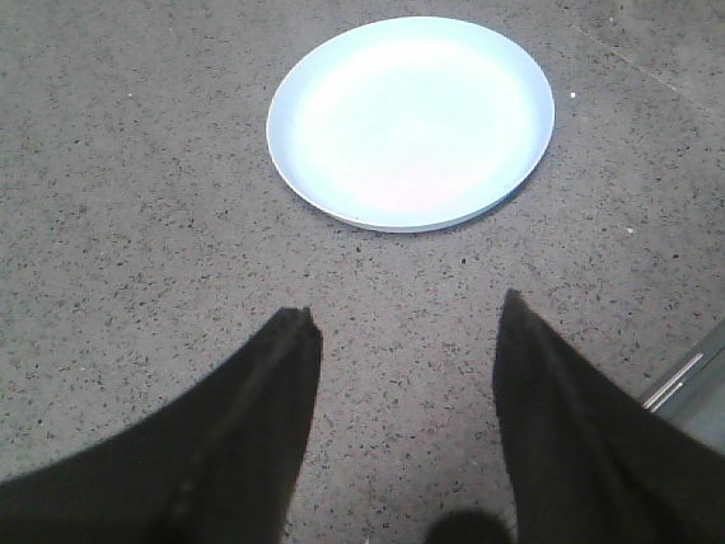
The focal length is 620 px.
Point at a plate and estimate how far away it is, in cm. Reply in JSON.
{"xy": [411, 121], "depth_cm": 41.3}
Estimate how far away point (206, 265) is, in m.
0.36
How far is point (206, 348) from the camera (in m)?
0.33
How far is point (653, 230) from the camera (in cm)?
35.3
